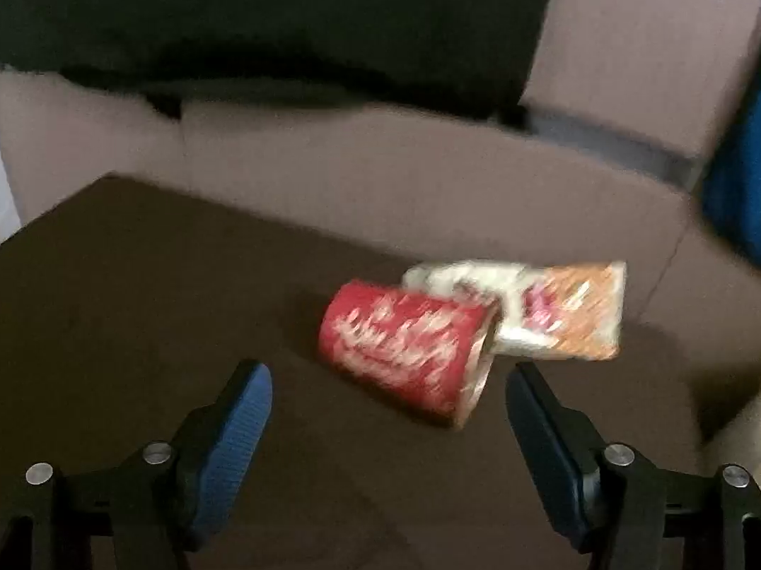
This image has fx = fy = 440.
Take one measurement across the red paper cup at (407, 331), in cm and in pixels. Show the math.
Actual size ~ 5.6 cm
Edge pixels: (397, 398), (414, 291)
Size in the image = sqrt((414 - 397)**2 + (398 - 291)**2) = 108 px
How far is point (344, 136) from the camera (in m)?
0.31
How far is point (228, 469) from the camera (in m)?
0.08
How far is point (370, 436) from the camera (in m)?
0.22
